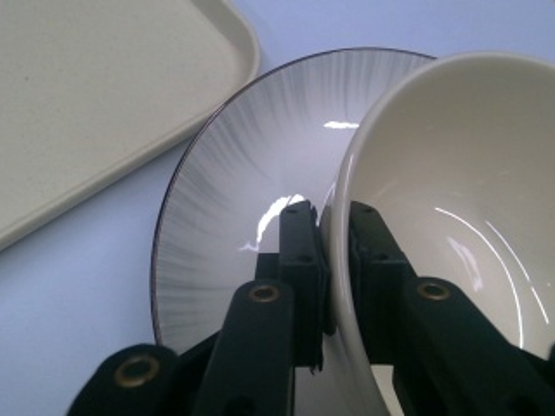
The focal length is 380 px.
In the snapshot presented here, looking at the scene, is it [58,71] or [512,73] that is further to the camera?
[58,71]

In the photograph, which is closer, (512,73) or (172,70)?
(512,73)

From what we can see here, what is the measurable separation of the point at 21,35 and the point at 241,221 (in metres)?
0.126

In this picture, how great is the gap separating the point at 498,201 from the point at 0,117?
201 mm

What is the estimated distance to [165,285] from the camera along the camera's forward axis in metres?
0.120

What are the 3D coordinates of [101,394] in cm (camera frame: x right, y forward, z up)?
(-2.3, 5.0, -2.4)

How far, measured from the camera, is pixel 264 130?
0.481ft

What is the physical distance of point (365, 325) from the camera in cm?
7.4

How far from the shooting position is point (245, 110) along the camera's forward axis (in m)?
0.139

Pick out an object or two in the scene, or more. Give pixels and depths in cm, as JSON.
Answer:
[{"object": "bowl", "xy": [517, 191], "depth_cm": 14.5}, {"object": "plate", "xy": [231, 182], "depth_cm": 14.0}]

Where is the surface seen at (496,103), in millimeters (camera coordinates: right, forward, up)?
(71, 118, 34)

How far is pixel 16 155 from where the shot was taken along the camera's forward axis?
0.146 metres

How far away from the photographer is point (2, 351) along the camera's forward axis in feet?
0.411

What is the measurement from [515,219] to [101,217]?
164 mm

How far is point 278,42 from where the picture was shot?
190 millimetres

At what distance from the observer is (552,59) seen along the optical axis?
220 mm

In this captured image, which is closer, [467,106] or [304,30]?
[467,106]

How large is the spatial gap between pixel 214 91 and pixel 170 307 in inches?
4.04
